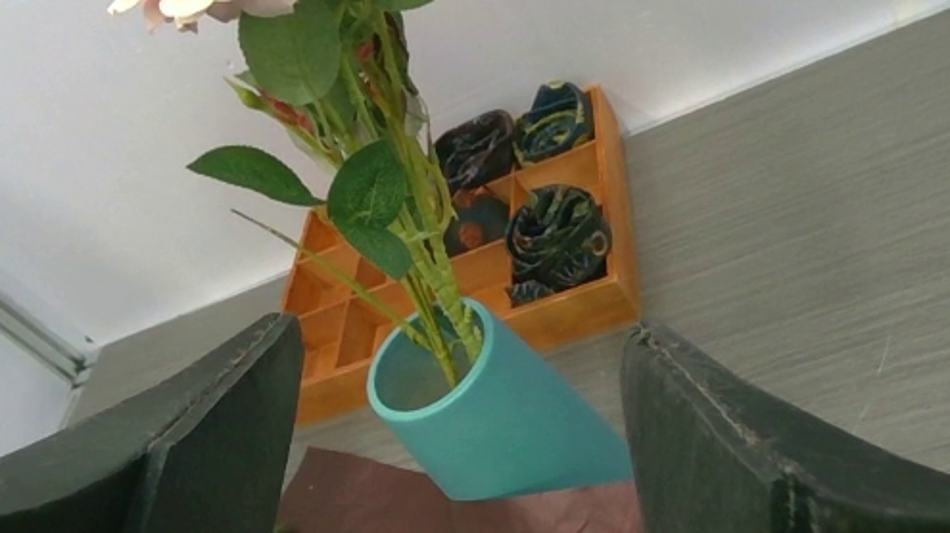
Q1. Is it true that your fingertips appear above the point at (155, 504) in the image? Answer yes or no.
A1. Yes

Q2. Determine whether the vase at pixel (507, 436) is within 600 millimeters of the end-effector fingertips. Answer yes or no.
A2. Yes

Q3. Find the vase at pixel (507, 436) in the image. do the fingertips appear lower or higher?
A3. Higher

